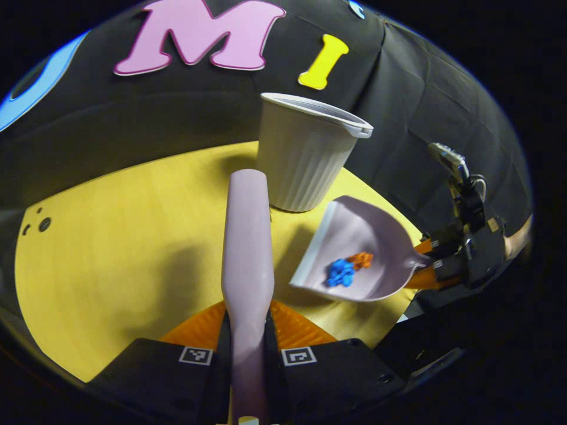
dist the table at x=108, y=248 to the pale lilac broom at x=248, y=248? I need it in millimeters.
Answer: It comes to 281 mm.
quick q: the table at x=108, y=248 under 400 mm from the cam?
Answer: Yep.
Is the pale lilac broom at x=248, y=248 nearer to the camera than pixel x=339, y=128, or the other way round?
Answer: The nearer one is the pale lilac broom at x=248, y=248.
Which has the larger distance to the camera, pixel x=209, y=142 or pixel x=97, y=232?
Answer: The more distant is pixel x=209, y=142.
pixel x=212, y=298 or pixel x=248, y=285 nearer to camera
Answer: Going with pixel x=248, y=285.
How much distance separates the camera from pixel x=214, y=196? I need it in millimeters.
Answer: It's roughly 370 mm from the lens.
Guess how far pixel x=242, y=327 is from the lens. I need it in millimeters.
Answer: 89 mm from the camera.
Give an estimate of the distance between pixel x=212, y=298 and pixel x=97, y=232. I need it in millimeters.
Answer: About 257 mm, straight-line.
